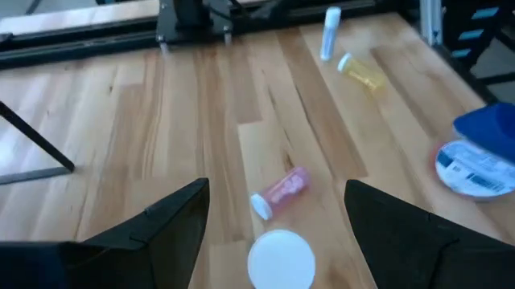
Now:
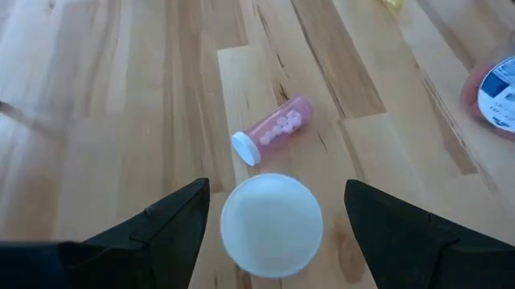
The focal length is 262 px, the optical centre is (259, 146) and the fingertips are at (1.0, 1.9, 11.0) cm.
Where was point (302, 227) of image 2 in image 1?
[301, 270]
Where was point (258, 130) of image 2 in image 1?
[271, 192]
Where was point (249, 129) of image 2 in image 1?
[263, 191]
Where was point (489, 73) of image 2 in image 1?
[440, 151]
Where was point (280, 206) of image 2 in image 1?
[288, 255]
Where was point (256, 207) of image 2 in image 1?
[272, 255]
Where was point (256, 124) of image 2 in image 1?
[269, 188]
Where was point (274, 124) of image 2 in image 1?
[282, 187]
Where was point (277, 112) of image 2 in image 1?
[284, 178]
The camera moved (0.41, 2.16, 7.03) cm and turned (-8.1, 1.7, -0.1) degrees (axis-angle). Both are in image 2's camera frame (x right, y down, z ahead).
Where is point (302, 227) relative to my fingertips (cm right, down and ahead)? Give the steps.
In image 1: (301, 270)
Lens distortion: small
Corrected for the turn = (301, 270) rotated by (8.1, -1.7, 0.1) degrees = (291, 227)
Parallax in x = 291 − 302 = -11 px
Pixels from centre = 291 − 259 = 32 px
Depth = (focal length × move right − pixels from centre × move ahead) ÷ parallax = (262 × 0.41 − 32 × 7.03) ÷ (-11) = (107.42 − 224.96) ÷ (-11) = -117.54 ÷ (-11) = 10.7 cm
Right of the camera = (x − centre x) × depth ÷ focal length = (302 − 259) × 10.7 ÷ 262 = 1.8 cm
Down from the camera = (y − centre y) × depth ÷ focal length = (227 − 146) × 10.7 ÷ 262 = 3.3 cm
Offset = (right, down, depth) − fingertips = (1.8, 3.3, 10.7) − (1.0, 1.9, 11.0) = (0.8, 1.4, -0.3) cm
Between the fingers? maybe
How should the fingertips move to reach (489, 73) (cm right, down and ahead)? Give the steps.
In image 1: (440, 151)
Lens distortion: small
Corrected for the turn = (440, 151) rotated by (8.1, -1.7, 0.1) degrees = (430, 114)
Parallax in x = 430 − 489 = -59 px
Pixels from centre = 430 − 259 = 171 px
Depth = (focal length × move right − pixels from centre × move ahead) ÷ parallax = (262 × 0.41 − 171 × 7.03) ÷ (-59) = (107.42 − 1202.13) ÷ (-59) = -1094.71 ÷ (-59) = 18.6 cm
Right of the camera ≈ 16.6 cm
Down from the camera ≈ -5.3 cm
Offset = (right, down, depth) − fingertips = (16.6, -5.3, 18.6) − (1.0, 1.9, 11.0) = (15.6, -7.2, 7.6) cm
Between the fingers? no
